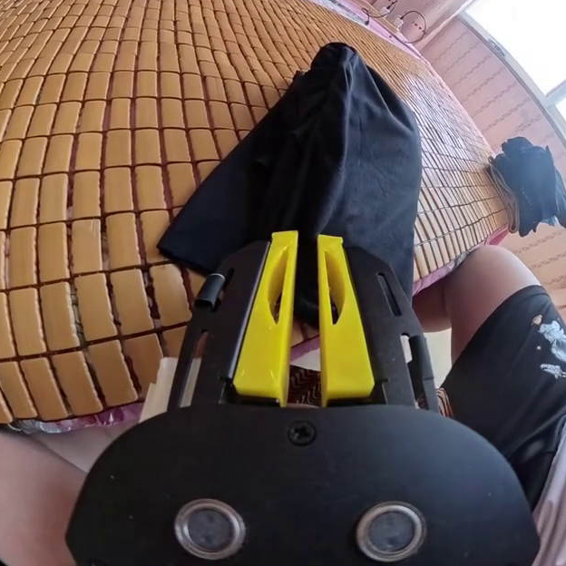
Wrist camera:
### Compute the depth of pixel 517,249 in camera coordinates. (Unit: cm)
about 99.3cm

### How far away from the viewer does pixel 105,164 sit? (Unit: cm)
about 13.8cm

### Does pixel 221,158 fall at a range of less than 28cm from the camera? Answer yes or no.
yes

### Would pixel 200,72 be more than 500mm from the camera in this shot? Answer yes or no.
no

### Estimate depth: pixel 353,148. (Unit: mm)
about 185mm

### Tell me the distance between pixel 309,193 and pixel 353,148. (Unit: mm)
about 67mm

